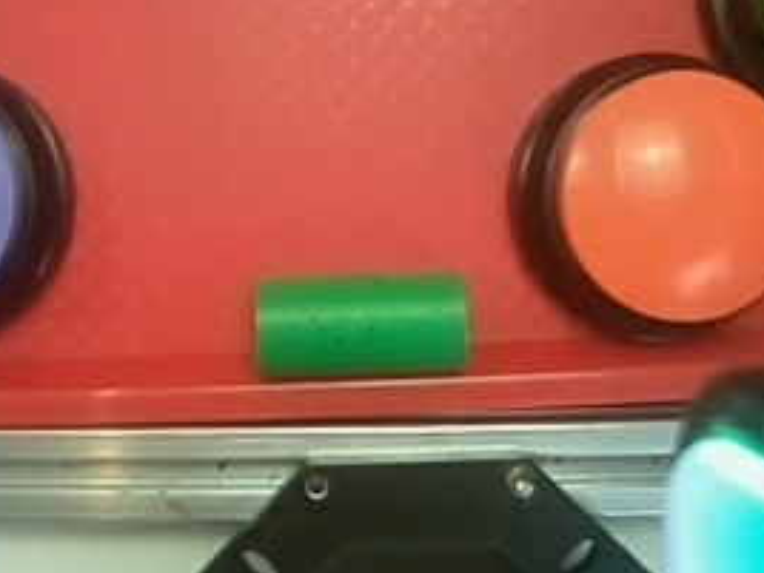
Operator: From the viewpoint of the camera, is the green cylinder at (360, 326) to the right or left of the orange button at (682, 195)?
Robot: left
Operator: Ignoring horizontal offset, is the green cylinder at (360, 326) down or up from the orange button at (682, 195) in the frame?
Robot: down
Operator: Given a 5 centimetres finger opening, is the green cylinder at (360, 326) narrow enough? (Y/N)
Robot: Y
